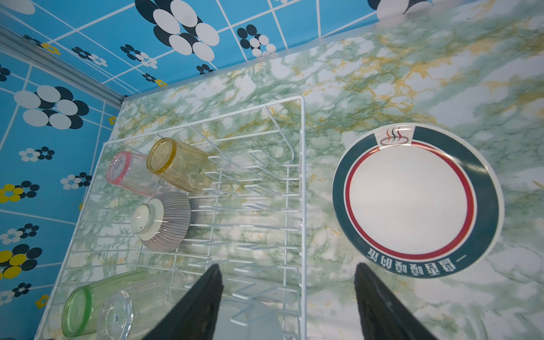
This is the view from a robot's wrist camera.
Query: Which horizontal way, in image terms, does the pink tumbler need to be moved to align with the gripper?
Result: Right
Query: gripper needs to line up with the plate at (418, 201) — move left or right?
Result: Right
